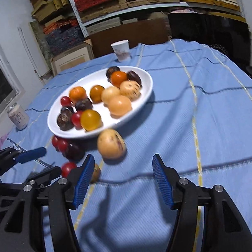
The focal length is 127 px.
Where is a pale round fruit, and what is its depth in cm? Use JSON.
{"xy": [111, 147], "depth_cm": 16.3}
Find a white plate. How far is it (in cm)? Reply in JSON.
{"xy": [144, 81], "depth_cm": 27.5}
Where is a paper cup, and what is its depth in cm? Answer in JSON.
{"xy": [121, 50], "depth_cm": 44.3}
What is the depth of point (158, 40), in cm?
106.2
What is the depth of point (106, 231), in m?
0.110
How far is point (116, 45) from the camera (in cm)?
42.8
